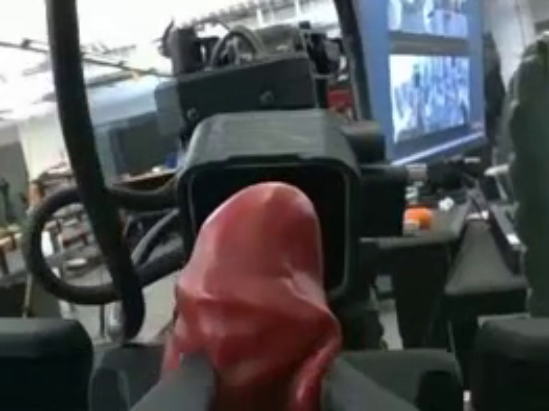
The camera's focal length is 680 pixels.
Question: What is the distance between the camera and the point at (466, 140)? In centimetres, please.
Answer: 127.1

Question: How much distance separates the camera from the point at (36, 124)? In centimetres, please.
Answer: 520.2

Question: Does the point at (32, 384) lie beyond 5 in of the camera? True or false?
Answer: True.

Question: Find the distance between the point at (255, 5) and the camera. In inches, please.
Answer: 198.7

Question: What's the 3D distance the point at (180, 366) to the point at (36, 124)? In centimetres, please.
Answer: 547.2

